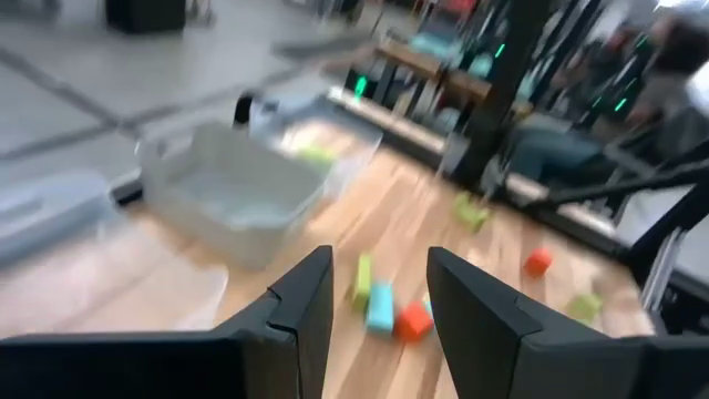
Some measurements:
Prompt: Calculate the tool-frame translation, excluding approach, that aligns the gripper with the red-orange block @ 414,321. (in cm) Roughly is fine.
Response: right: 5 cm, down: 20 cm

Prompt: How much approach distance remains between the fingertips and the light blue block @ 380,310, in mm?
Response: 245 mm

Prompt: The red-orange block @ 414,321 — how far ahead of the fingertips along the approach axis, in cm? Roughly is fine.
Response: 23 cm

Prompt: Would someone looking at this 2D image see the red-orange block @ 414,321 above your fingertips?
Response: no

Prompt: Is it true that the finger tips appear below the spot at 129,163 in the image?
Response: yes

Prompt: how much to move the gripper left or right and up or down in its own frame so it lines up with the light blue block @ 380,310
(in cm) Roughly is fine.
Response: right: 2 cm, down: 20 cm

